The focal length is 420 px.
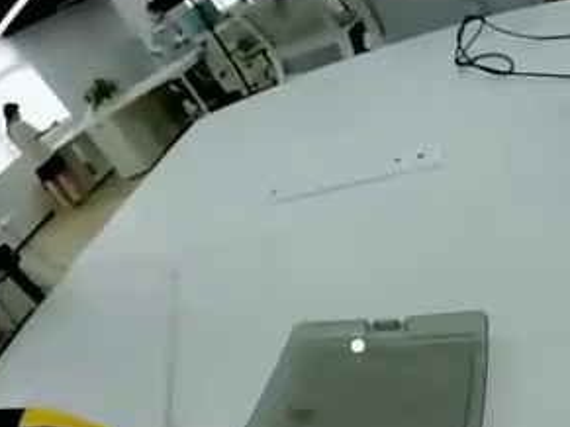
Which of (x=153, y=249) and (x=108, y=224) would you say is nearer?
(x=153, y=249)

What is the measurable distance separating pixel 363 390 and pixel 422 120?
17.45 inches

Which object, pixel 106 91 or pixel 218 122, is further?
pixel 106 91

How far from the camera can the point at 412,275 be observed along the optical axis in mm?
370

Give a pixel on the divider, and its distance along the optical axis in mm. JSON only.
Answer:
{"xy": [171, 351], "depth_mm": 428}

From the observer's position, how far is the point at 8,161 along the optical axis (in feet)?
13.923

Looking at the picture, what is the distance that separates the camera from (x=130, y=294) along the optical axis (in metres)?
0.578

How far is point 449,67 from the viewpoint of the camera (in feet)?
2.325

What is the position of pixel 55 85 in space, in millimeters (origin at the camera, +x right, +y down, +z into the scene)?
(-3016, -1878, 4898)

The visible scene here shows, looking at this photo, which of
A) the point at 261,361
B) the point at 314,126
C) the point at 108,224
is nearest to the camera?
the point at 261,361

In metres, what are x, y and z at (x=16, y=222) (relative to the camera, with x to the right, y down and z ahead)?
(-3.164, 0.043, 4.200)

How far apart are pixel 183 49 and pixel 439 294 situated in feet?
13.866

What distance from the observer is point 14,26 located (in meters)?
4.520

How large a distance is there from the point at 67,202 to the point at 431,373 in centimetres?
485.8

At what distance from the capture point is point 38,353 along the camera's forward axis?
55.7 centimetres

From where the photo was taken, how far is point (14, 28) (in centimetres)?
452.3

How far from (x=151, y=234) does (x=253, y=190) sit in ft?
0.693

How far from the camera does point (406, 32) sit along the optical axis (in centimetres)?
99.3
